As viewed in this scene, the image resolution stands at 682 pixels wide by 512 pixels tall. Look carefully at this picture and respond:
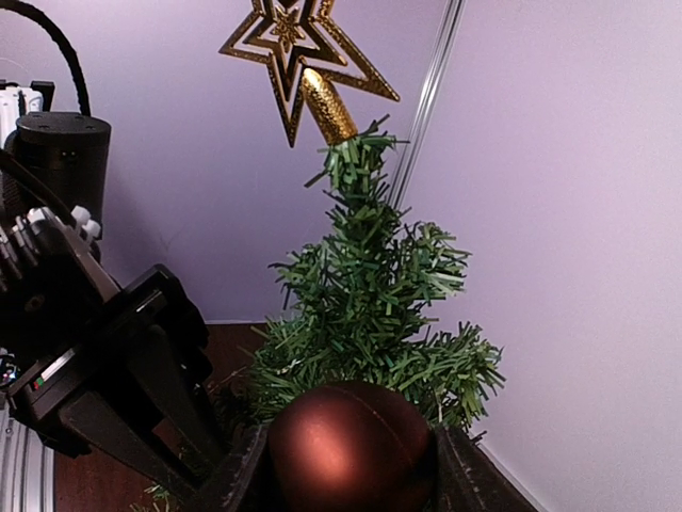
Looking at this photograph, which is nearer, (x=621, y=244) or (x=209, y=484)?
(x=209, y=484)

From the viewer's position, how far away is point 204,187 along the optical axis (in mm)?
663

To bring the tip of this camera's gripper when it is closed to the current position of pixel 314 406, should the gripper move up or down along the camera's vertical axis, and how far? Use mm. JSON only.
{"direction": "up", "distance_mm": 17}

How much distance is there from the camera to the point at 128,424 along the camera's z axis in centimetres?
10.9

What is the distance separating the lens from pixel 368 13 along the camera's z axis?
0.650m

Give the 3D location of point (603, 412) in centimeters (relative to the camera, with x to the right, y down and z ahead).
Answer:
(41.8, 25.7, 44.4)

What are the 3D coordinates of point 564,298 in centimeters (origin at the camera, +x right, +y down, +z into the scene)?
(37.1, 7.6, 53.6)

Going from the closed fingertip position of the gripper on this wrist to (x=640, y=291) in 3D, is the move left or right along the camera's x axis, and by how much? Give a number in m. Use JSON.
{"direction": "right", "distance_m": 0.447}

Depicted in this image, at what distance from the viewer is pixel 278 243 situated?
80.1 cm

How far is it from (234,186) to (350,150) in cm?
62.7

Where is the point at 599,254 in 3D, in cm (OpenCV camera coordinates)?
(41.0, 0.1, 48.6)

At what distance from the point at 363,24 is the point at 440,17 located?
226 millimetres

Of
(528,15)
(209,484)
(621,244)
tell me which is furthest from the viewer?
(528,15)

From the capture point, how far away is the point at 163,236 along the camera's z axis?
0.658 m

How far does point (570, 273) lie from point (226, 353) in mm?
648

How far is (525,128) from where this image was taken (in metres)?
0.605

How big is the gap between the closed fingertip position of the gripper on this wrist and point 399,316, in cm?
6.4

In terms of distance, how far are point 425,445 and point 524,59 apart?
756 millimetres

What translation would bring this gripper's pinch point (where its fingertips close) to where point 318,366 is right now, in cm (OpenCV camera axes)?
(-1.4, -0.5, 6.3)

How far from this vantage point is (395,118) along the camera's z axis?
0.805 meters

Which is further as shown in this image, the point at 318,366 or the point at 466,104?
the point at 466,104

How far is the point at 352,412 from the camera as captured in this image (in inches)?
3.12

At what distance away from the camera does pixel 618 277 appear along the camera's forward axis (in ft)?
1.494

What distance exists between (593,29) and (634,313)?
1.637ft

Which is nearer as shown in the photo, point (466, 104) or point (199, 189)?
point (199, 189)

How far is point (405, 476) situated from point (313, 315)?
3.55 inches

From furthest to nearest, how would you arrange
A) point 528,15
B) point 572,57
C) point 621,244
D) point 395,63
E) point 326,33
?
point 395,63 → point 528,15 → point 572,57 → point 621,244 → point 326,33
